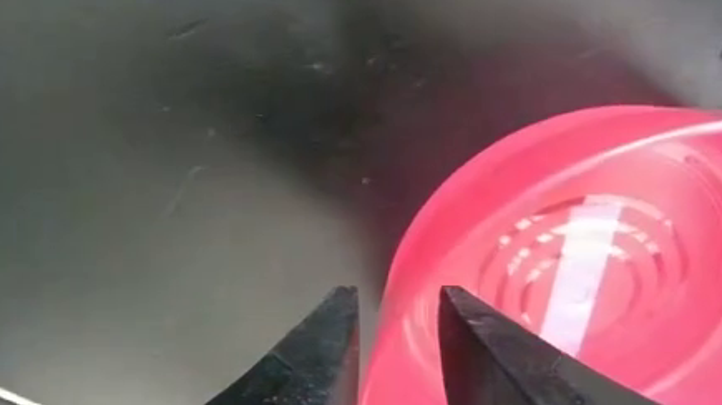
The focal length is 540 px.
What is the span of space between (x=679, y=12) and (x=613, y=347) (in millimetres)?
81

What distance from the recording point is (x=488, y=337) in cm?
8.1

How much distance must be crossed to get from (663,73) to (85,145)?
12.5 cm

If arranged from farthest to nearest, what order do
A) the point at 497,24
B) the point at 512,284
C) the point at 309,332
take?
the point at 512,284 > the point at 497,24 > the point at 309,332

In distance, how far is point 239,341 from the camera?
5.65 inches

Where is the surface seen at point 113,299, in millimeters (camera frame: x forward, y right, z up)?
(138, -64, -25)

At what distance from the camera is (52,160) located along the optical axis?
12.2 cm

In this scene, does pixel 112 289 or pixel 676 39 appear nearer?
pixel 676 39

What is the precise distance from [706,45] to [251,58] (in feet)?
0.304

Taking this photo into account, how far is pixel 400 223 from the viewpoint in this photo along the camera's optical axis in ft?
0.422

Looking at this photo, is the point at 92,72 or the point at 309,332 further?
the point at 92,72

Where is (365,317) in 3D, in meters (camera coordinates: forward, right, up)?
(0.140, 0.001, -0.030)

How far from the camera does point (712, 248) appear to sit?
0.123 m

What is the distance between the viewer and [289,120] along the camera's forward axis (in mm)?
118

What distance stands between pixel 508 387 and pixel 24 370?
0.457 feet

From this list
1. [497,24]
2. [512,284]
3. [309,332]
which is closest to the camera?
[309,332]

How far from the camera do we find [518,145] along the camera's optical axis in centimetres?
11.7

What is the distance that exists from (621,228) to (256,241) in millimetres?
85

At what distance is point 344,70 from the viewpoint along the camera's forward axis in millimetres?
113

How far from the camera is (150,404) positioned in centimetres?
15.3

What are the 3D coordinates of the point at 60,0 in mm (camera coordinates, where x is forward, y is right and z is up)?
(107, -59, 40)

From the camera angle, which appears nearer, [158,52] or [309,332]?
[309,332]

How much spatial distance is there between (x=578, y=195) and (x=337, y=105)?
0.056 m
